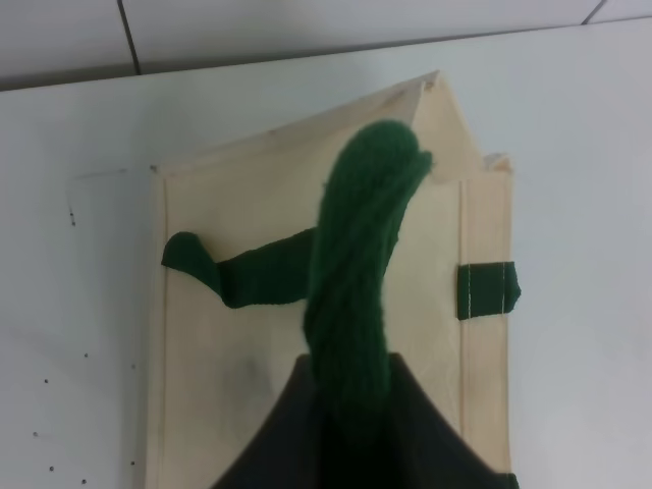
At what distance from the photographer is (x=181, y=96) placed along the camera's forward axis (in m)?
0.49

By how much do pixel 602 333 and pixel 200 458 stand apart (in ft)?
1.09

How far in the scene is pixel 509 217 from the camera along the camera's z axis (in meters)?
0.51

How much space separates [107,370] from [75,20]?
249mm

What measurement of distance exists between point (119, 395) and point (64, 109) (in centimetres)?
21.8

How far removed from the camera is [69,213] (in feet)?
1.49

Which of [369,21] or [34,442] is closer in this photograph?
[34,442]

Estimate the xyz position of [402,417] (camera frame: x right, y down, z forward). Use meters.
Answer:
(0.011, 0.026, 0.095)

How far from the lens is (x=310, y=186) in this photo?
1.494ft

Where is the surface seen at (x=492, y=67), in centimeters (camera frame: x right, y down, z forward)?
(14.4, -16.1, 55.5)

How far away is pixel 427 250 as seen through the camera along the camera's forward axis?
47.4cm

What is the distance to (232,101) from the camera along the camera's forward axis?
0.50 meters

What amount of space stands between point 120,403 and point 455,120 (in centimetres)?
34.0

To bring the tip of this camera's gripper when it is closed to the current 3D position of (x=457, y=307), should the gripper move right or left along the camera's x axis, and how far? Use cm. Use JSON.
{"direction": "right", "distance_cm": 9.5}

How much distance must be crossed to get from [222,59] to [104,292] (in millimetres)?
220

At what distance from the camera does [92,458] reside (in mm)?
420

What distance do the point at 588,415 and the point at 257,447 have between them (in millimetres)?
470

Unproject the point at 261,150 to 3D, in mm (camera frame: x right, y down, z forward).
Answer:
(-53, -74, 468)

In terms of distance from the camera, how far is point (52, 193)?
0.46 metres

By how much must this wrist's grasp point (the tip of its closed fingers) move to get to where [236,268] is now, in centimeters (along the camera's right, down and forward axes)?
(-7.0, -1.6, 31.2)

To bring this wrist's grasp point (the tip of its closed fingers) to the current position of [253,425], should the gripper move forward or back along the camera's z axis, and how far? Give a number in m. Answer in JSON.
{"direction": "forward", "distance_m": 0.304}

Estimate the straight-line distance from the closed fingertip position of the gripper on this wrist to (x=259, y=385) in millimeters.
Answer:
321

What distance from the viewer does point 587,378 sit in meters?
0.50

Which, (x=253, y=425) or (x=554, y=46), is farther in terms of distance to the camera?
(x=554, y=46)

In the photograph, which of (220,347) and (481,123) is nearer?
(220,347)
